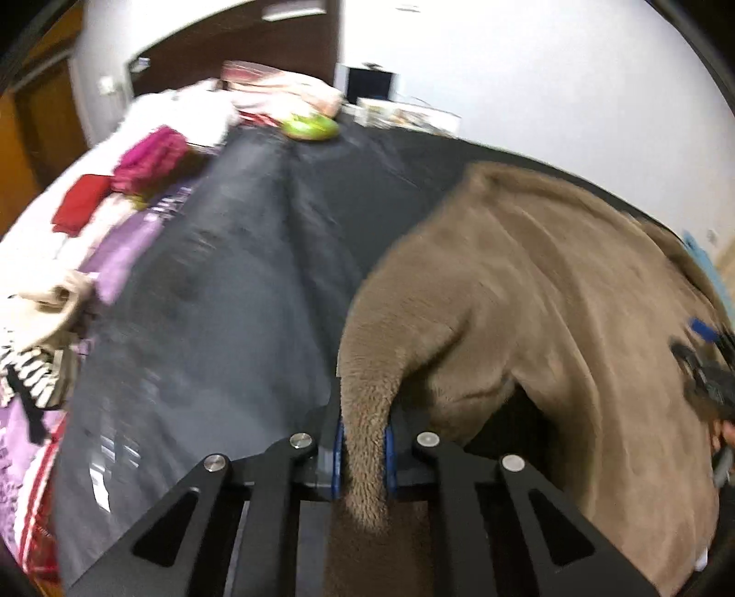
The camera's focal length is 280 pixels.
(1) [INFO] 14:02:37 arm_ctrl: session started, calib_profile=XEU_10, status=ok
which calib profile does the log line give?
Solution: calib profile XEU_10
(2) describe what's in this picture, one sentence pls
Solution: A black gripper holds a fold of brown cloth over a dark sheet, with assorted fabrics piled along the left and a pale wall behind.
(3) whats closer to the camera the point at column 252, row 176 or the point at column 233, row 421
Solution: the point at column 233, row 421
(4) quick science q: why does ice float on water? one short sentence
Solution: Ice is less dense than liquid water.
(5) how far away is the point at column 283, row 210 from the camera in this shot
Roughly is fine.
Solution: 10 inches
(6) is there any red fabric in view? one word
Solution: Yes
(7) What distance separates the dark sheet at column 220, row 294 from the camera? Roughly is fine.
Solution: 8 inches
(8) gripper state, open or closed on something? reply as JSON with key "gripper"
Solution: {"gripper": "closed"}
(9) Can you tell if the green toy at column 309, row 127 is more than 10 inches away from the camera? Yes or no?
Solution: yes
